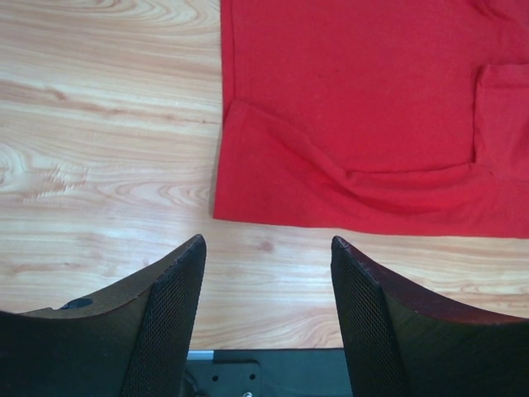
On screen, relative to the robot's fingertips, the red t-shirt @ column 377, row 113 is higher.
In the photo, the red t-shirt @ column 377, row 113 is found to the right of the gripper.
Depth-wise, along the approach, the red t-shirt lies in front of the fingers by 11 inches.
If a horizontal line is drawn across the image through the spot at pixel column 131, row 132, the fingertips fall below it.
